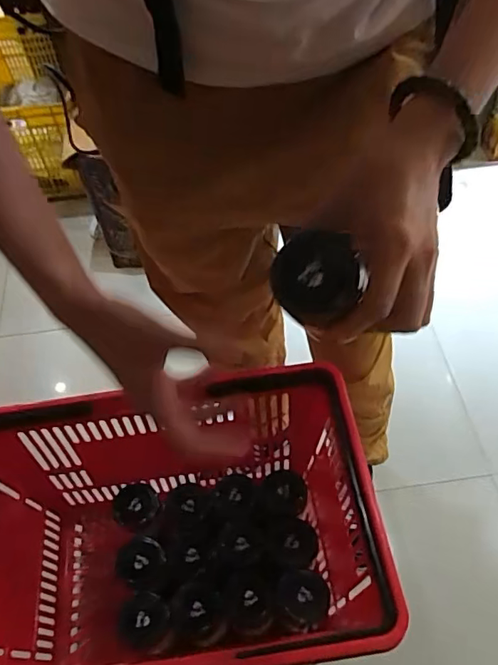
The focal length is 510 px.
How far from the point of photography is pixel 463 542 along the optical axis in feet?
3.641

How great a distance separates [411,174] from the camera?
0.366m

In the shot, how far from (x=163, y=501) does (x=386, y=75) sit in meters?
0.564

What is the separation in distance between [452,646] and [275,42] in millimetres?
1118

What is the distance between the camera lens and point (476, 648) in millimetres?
978

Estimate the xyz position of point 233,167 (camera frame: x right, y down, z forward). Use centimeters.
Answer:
(-1.7, -17.9, 59.4)

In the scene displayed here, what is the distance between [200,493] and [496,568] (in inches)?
30.68

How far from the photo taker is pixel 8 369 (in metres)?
1.523

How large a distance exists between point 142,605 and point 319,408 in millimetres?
334

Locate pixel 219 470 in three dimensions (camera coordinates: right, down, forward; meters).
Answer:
(-0.046, 0.214, 0.755)

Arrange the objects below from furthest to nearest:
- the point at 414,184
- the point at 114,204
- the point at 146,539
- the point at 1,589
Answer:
the point at 114,204 > the point at 146,539 > the point at 1,589 > the point at 414,184

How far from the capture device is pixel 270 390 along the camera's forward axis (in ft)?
2.098

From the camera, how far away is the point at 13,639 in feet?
1.872

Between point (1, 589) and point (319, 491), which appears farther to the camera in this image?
point (319, 491)

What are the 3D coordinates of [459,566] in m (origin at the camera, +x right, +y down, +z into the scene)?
(0.473, 0.528, 1.085)

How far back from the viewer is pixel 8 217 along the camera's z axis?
381 millimetres

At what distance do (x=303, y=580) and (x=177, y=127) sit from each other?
55.2cm

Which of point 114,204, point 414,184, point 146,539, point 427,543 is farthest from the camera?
point 114,204

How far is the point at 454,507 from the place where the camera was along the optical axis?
115.4 cm

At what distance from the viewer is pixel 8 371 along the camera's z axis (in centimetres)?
151.9

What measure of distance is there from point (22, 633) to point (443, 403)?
106.7 centimetres

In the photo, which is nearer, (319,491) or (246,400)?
(246,400)

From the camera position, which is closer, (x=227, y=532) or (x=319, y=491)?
(x=227, y=532)
